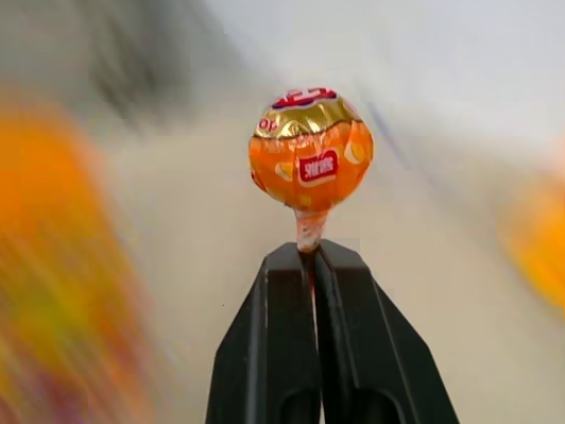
What's the range from the camera to the orange-wrapped lollipop at 310,152? Use inches.
=> 3.3
What's the range from the camera to the surface at 286,324? Use inches.
=> 2.6
how far away is the surface at 338,147 from the camera in this shot
Use inches.
=> 3.3
i need the depth for the surface at 357,151
Use inches.
=> 3.4
please estimate depth for the surface at 334,333
Use inches.
=> 2.6
depth from camera for the surface at 345,153
Use inches.
=> 3.4
